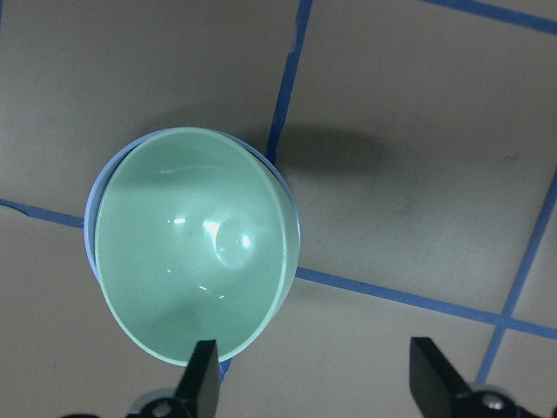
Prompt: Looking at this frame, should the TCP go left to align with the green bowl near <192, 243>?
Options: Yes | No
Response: Yes

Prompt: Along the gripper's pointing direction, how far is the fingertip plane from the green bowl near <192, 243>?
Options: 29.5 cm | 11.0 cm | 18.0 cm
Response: 18.0 cm

